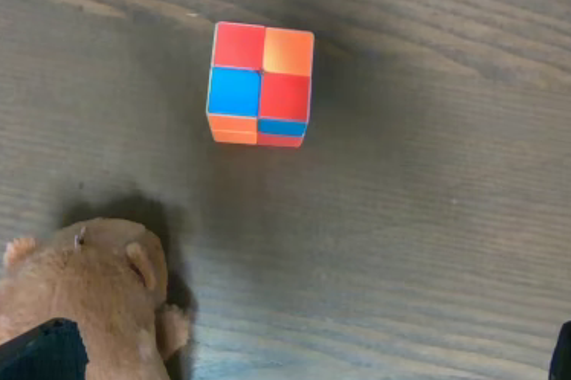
If the column index for the cube at (257, 104) were accidentally copied from the brown furry plush toy, would it be too large or too small, with columns numbered left to right?
too small
If a loop walks image rows from top to bottom, which of the brown furry plush toy or the cube at (257, 104) does it hit first?
the cube
If the image were flipped only top to bottom, which side of the cube at (257, 104) would the brown furry plush toy be on, left or right?
left
